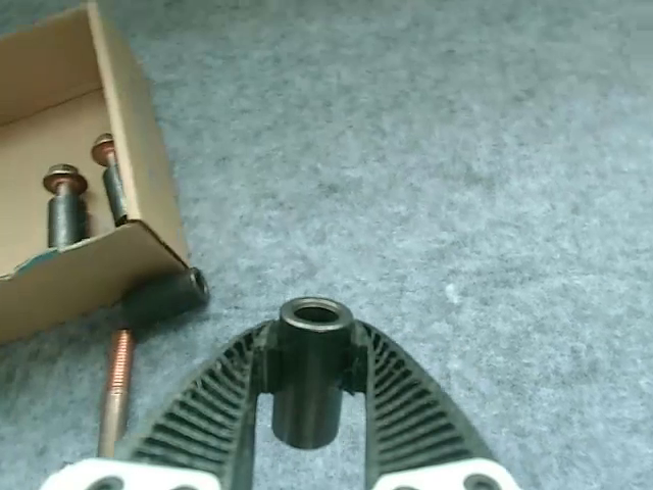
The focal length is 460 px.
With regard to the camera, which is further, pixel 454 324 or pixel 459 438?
pixel 454 324

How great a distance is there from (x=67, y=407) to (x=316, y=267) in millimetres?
125

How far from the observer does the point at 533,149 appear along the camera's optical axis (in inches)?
8.98

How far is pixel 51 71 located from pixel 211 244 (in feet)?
0.499

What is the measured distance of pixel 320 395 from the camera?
10.9 cm

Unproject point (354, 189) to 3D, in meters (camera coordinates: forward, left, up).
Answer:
(0.233, -0.008, 0.028)

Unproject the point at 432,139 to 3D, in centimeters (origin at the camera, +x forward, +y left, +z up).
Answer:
(23.9, -4.9, 5.5)

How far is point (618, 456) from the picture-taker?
164mm

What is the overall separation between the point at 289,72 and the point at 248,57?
1.27 inches

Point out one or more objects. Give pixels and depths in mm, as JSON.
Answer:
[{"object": "bolt", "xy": [117, 382], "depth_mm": 196}, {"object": "black sleeve", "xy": [308, 374], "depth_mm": 106}]

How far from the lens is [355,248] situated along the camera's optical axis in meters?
0.217

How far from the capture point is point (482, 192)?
221 mm

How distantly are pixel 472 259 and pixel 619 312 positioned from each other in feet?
0.199

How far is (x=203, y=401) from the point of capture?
8.7 cm

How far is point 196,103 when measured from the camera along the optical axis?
278mm

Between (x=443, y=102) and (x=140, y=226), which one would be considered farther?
(x=443, y=102)

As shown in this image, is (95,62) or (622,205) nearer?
(622,205)

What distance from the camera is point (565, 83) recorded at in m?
0.244
